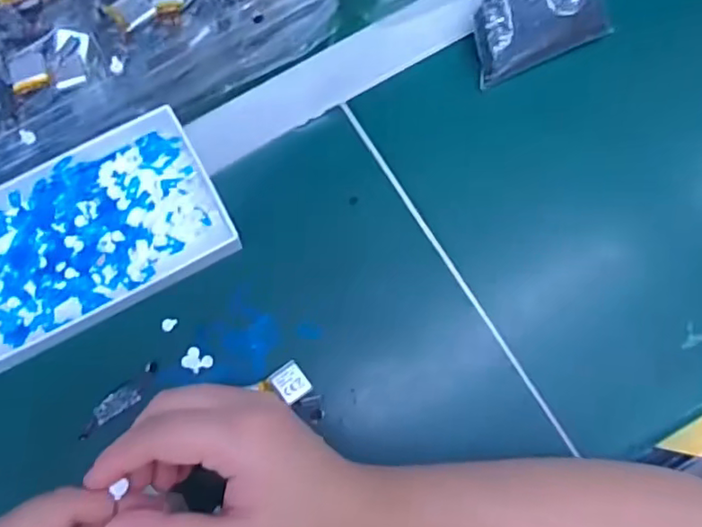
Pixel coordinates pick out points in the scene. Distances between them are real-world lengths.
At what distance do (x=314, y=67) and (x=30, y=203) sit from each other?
21.2 cm

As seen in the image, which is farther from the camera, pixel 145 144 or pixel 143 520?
pixel 145 144

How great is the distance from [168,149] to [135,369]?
144 millimetres

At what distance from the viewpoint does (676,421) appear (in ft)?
1.203

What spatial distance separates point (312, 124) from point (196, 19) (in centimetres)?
9.8

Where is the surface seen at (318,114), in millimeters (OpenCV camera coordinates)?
(-23, -100, 410)

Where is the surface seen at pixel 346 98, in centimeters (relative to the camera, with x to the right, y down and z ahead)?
(-0.4, -11.1, 41.4)

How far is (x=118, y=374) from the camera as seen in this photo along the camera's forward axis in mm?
353

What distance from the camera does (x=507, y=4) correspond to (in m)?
0.403

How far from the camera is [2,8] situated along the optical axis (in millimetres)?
362

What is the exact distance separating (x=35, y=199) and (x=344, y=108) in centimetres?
21.2

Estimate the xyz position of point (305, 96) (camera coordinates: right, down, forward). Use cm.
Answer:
(-3.2, -11.4, 41.5)

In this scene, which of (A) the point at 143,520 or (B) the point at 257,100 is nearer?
(A) the point at 143,520

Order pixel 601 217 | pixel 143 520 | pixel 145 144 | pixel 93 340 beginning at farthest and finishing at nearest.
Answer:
1. pixel 601 217
2. pixel 145 144
3. pixel 93 340
4. pixel 143 520

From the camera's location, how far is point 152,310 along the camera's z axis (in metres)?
0.364

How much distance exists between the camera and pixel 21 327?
1.185 ft

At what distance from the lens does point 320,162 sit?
1.318 feet

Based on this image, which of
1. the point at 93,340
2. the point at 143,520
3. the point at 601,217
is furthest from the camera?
the point at 601,217

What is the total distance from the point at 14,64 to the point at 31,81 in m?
0.019

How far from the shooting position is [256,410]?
247mm

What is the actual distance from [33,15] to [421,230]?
0.915 feet

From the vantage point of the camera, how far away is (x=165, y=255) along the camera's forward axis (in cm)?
37.6

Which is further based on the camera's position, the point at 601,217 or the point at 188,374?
the point at 601,217
